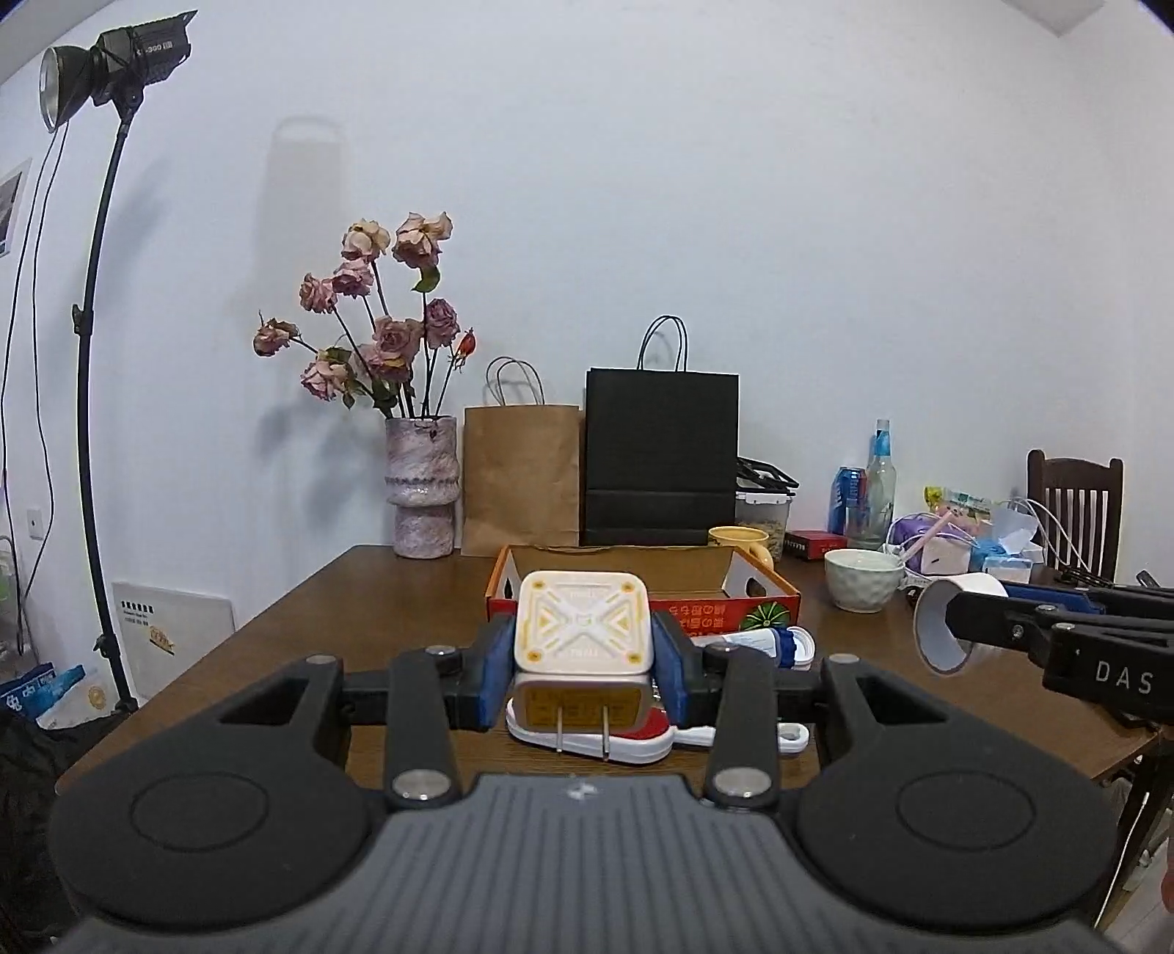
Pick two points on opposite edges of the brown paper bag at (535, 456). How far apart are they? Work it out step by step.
Actual size ~ 20.8 cm
Opposite edges: (463, 456), (579, 457)
Apparent size = sqrt((579 - 463)**2 + (457 - 456)**2) = 116 px
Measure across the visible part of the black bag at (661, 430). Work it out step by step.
Actual size ~ 25.5 cm
Opposite edges: (585, 429), (737, 432)
Apparent size = sqrt((737 - 585)**2 + (432 - 429)**2) = 152 px
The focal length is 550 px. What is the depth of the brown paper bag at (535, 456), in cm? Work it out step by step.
Distance = focal length * actual size / apparent size = 550 * 20.8 / 116 = 98.6 cm
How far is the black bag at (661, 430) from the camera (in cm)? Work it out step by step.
Distance = focal length * actual size / apparent size = 550 * 25.5 / 152 = 92.3 cm
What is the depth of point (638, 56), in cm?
88.9
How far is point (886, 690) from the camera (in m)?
0.08
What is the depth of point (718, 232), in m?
0.95
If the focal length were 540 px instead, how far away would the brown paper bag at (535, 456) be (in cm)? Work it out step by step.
Distance = focal length * actual size / apparent size = 540 * 20.8 / 116 = 96.8 cm
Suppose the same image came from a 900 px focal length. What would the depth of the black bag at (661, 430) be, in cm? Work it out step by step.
Distance = focal length * actual size / apparent size = 900 * 25.5 / 152 = 151.0 cm
